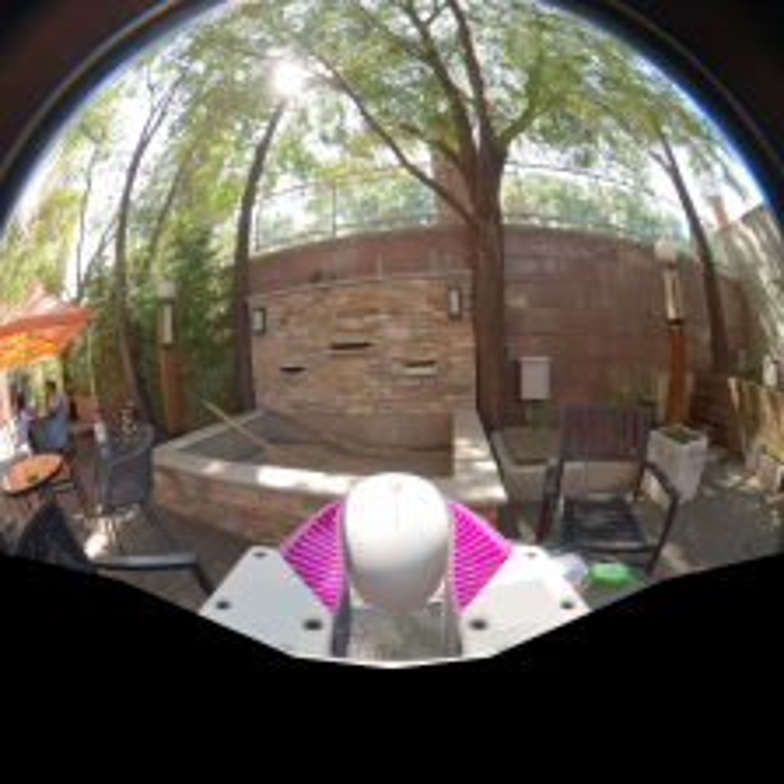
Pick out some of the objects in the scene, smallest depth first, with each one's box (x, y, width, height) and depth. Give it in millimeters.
1. green packet: [592, 564, 38, 20], 391 mm
2. black armchair: [536, 406, 143, 168], 1215 mm
3. wall lantern: [158, 280, 17, 66], 2579 mm
4. gray electrical box: [518, 357, 32, 42], 3027 mm

